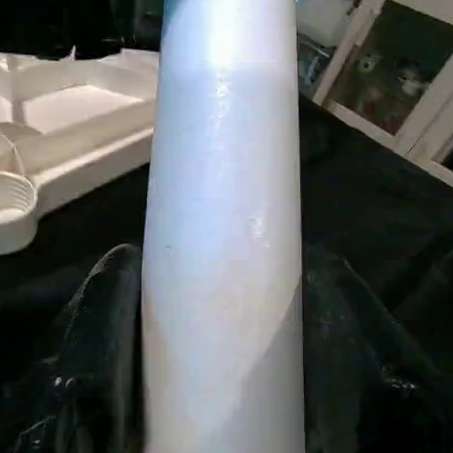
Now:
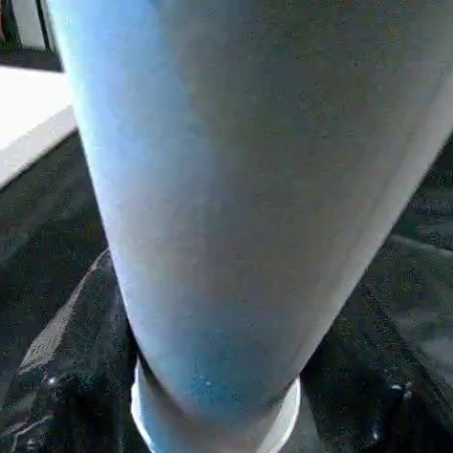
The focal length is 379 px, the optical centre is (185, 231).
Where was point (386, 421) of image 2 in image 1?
on the gripper
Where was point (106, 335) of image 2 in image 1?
on the gripper
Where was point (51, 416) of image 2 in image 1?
on the gripper
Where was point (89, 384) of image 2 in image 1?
on the gripper
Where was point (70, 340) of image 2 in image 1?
on the gripper
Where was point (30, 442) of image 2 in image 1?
on the gripper
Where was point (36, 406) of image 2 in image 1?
on the gripper
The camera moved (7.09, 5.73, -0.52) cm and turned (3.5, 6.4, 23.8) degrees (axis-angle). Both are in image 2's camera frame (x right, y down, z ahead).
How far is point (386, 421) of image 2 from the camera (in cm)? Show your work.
In image 1: it moves with the camera, so can't triangulate
Depth by eye ≈ 6.6 cm
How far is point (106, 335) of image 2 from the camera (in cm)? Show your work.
In image 1: it moves with the camera, so can't triangulate
Depth by eye ≈ 6.9 cm
